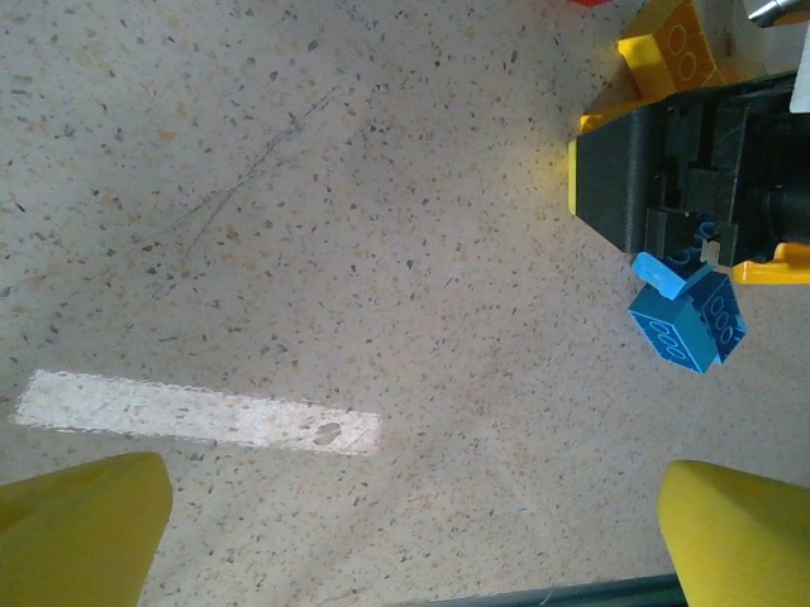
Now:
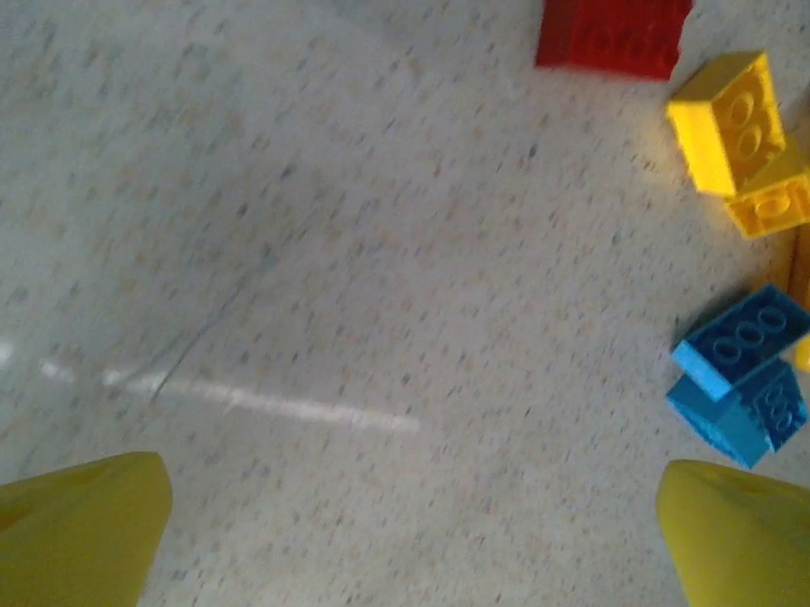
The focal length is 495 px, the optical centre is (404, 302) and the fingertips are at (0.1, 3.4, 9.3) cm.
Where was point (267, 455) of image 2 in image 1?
[285, 330]
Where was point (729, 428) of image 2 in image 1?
[684, 329]
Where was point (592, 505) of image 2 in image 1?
[572, 416]
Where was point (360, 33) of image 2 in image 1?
out of view
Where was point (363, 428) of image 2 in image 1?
[372, 309]
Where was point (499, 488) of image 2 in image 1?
[491, 389]
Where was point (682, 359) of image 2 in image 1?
[642, 268]
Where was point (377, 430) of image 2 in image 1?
[385, 313]
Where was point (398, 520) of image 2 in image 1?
[401, 415]
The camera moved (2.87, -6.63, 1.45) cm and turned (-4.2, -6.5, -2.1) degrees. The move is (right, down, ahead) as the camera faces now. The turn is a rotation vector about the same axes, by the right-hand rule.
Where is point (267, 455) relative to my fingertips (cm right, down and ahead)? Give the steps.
Match in image 1: (285, 330)
Lens distortion: small
Without the rotation = (285, 330) rotated by (4.2, 6.5, 2.1) degrees = (343, 290)
Disparity in y = 290 - 455 = -165 px
Pixels from centre = 290 - 302 = -12 px
Depth = (focal length * move down - pixels from centre * move ahead) / disparity = (495 * (-6.63) - (-12) * 1.45) / (-165) = (-3281.85 - (-17.4)) / (-165) = -3264.45 / (-165) = 19.8 cm
Right of the camera = (x - centre x) * depth / focal length = (267 - 404) * 19.8 / 495 = -5.5 cm
Down from the camera = (y - centre y) * depth / focal length = (455 - 302) * 19.8 / 495 = 6.1 cm
From the fingertips = (right, down, depth) - fingertips = (-5.5, 6.1, 19.8) - (0.1, 3.4, 9.3) = (-5.6, 2.7, 10.5) cm
Between the fingers? no
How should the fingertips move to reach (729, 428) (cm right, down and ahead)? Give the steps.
Match in image 1: (684, 329)
Lens distortion: small
Without the rotation = (684, 329) rotated by (4.2, 6.5, 2.1) degrees = (762, 305)
Disparity in y = 305 - 428 = -123 px
Pixels from centre = 305 - 302 = 3 px
Depth = (focal length * move down - pixels from centre * move ahead) / disparity = (495 * (-6.63) - 3 * 1.45) / (-123) = (-3281.85 - 4.35) / (-123) = -3286.2 / (-123) = 26.7 cm
Right of the camera ~ 17.8 cm
Down from the camera ~ 6.9 cm
From the fingertips = (right, down, depth) - fingertips = (17.8, 6.9, 26.7) - (0.1, 3.4, 9.3) = (17.7, 3.5, 17.4) cm
Between the fingers? no
